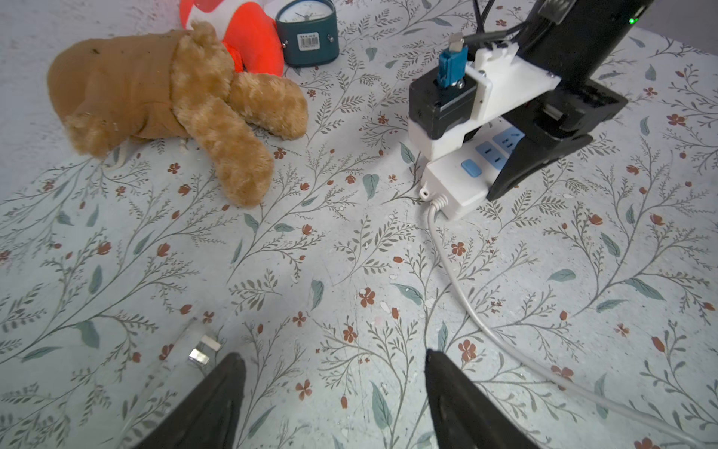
[request] How far is the power strip laterally from where the fingertips are, in millimetres?
[reply] right 120
[request] What's the left-right and up-down distance between where the gripper is pointing and the brown teddy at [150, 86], in millimetres?
[reply] left 190; up 88
[request] How far does the TCP still need to travel forward to reach the level of the brown teddy, in millimetres?
[reply] 219
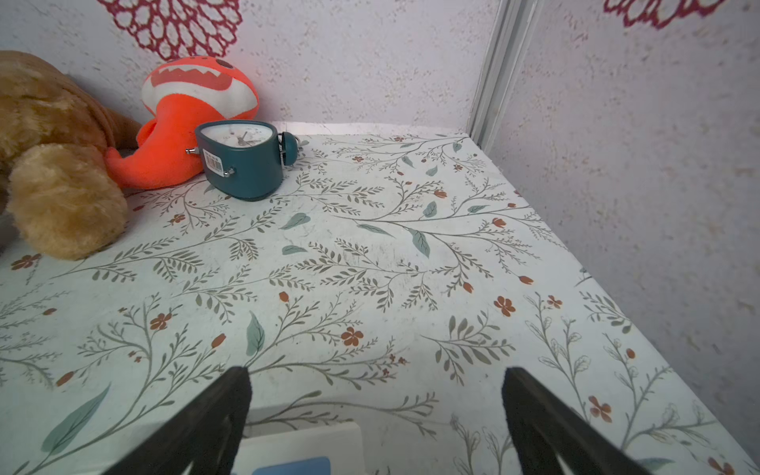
[request] How far is the brown plush laterally from where the fingertips are, in millimetres?
[reply] left 253
[request] How far does the TCP still need to travel forward to reach the level of the brown plush, in millimetres?
[reply] 136
